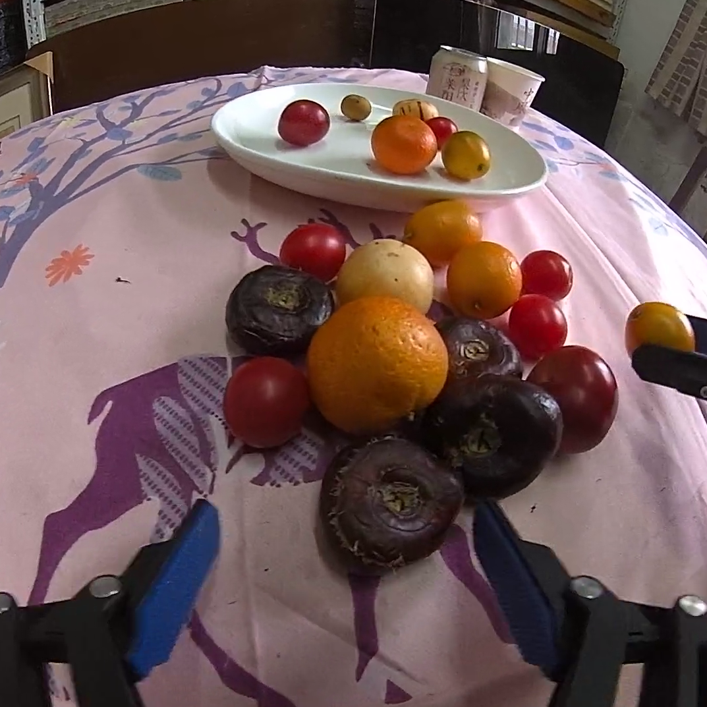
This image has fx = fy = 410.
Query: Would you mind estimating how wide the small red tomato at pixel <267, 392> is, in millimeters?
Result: It's about 28mm across.
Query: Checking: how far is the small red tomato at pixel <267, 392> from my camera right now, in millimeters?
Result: About 126mm.
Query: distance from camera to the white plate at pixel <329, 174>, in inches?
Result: The camera is 7.1in from the white plate at pixel <329, 174>.
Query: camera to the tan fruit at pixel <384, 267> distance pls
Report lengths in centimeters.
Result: About 15.1cm from the camera.
